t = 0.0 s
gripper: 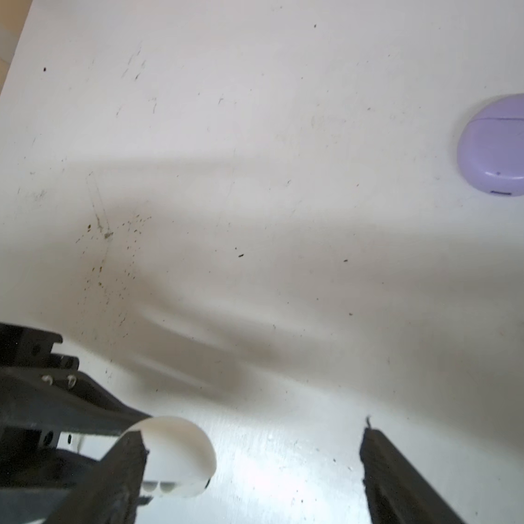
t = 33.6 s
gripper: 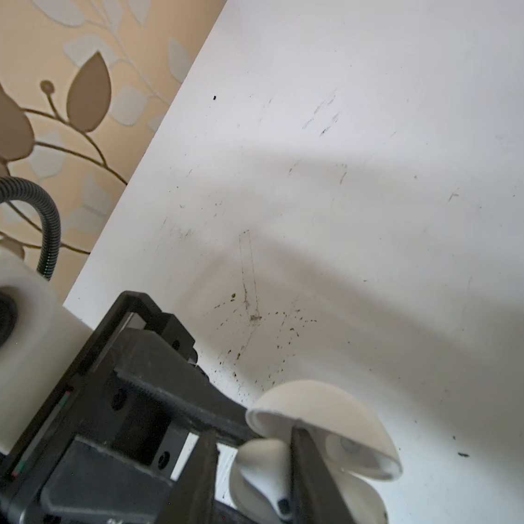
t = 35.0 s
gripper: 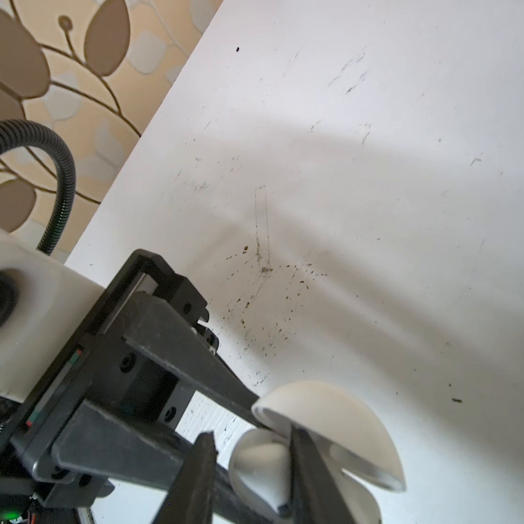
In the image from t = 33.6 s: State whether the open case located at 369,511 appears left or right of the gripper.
right

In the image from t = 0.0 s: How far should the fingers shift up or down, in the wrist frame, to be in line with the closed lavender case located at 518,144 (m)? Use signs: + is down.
-0.070

